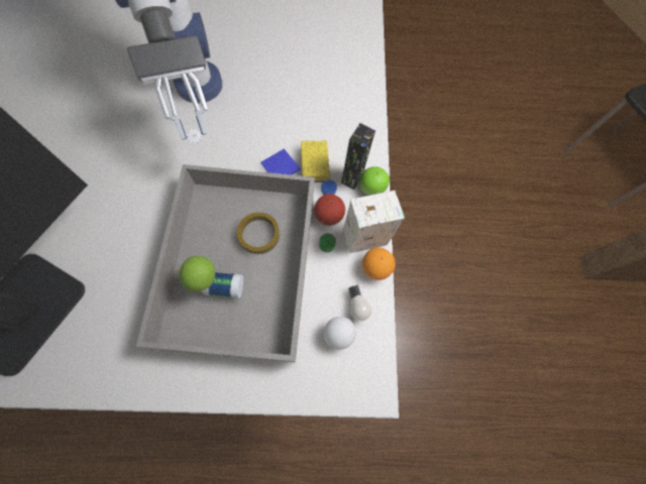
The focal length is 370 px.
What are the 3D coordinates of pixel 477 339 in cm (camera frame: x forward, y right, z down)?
(173.4, 73.1, 46.0)

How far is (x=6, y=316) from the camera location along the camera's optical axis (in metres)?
0.703

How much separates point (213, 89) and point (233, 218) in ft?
1.196

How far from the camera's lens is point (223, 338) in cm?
77.4

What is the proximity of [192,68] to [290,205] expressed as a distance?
352 millimetres

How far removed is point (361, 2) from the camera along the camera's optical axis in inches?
45.14

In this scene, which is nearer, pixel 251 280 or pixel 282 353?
pixel 282 353

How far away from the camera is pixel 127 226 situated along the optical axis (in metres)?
0.853

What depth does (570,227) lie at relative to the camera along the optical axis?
1.963 meters

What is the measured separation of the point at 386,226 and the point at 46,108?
0.927 metres

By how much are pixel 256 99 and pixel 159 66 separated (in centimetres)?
32.4

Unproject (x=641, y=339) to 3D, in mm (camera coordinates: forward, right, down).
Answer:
(1771, 1535, 469)

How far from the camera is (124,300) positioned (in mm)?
794

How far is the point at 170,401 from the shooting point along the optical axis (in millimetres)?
730

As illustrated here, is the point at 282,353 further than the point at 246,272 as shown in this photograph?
No

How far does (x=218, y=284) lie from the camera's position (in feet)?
2.503

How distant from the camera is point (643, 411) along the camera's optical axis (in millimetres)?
1656

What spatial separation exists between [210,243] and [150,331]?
0.738ft

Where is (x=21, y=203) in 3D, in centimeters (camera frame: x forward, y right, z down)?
(64.5, -52.9, -6.8)

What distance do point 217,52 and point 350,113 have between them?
16.72 inches
